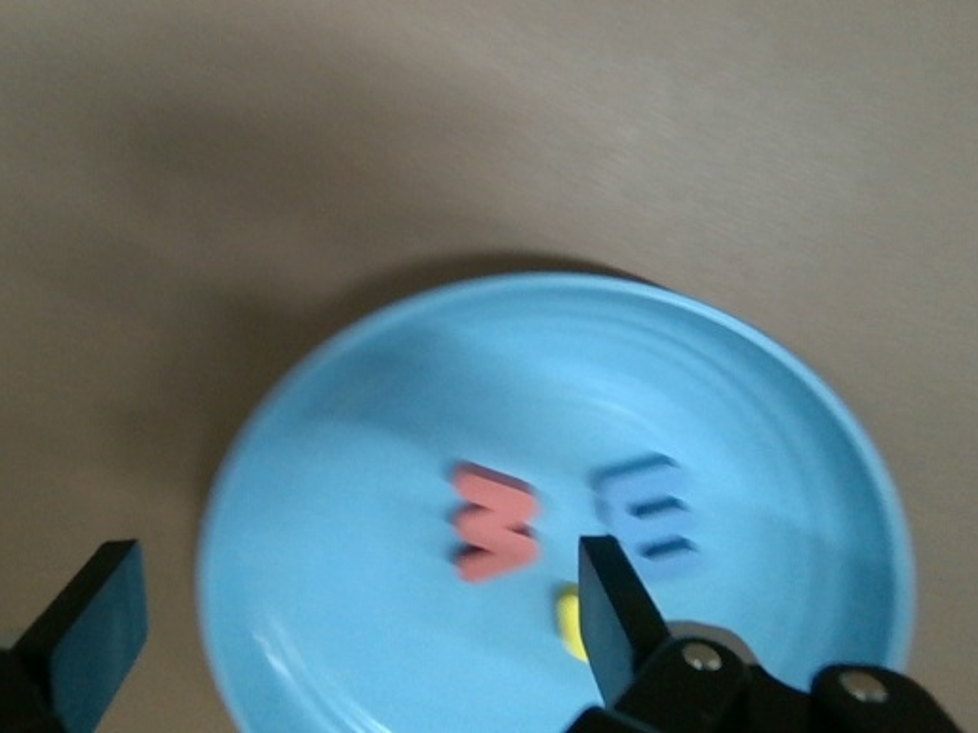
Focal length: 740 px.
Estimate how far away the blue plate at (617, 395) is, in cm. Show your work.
True span ≈ 18.4 cm
Edge pixels: (198, 562), (868, 442)
Apparent span = √((868 − 198)² + (562 − 442)²) = 681 px
Depth = focal length × true span ÷ apparent span = 740 × 18.4 ÷ 681 = 20.0 cm
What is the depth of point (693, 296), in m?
0.210
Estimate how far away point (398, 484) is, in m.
0.221
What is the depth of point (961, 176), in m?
0.199
